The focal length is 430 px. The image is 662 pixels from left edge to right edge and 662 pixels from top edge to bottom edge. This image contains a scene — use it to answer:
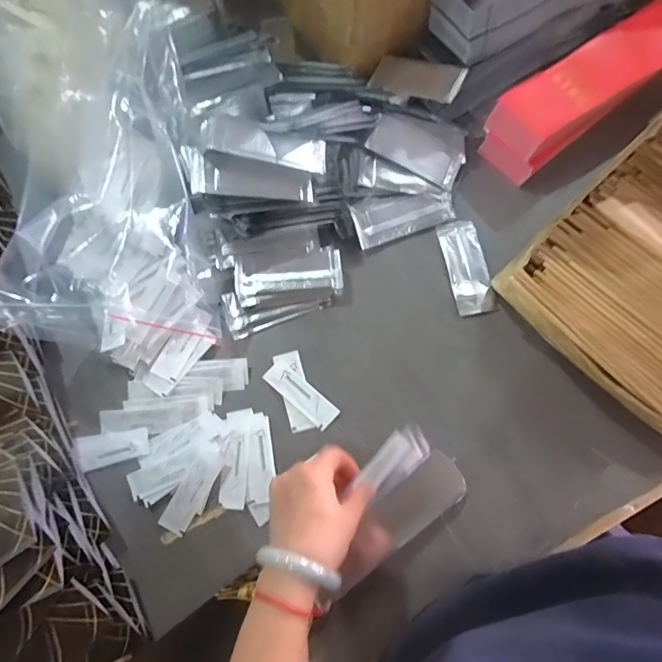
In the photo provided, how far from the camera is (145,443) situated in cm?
46.3

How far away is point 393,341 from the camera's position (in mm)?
514

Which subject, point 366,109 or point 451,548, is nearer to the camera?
point 451,548

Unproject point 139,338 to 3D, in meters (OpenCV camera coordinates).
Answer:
(-0.215, 0.011, 0.481)

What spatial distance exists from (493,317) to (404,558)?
0.288m

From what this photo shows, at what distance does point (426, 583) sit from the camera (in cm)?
41.8

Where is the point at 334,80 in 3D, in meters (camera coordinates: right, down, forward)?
(0.003, -0.310, 0.585)

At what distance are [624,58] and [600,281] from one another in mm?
303

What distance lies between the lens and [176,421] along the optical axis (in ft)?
1.555

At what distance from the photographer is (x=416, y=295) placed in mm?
532

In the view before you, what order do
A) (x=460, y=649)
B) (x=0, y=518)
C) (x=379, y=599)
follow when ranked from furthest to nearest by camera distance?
(x=379, y=599) > (x=0, y=518) > (x=460, y=649)

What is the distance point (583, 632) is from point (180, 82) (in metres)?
0.624

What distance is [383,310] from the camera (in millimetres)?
526

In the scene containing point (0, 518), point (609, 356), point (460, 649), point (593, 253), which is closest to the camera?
point (460, 649)

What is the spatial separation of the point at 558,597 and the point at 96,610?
389mm

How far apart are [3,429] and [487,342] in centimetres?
53.3

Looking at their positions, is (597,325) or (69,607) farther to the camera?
(597,325)

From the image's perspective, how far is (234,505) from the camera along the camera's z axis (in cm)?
43.4

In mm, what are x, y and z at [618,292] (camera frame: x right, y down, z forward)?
(315, -39, 494)

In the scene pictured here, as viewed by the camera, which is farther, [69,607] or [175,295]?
[175,295]

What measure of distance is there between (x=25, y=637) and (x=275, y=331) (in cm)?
37.7

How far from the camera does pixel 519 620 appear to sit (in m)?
0.258

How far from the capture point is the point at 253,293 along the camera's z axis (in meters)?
0.507
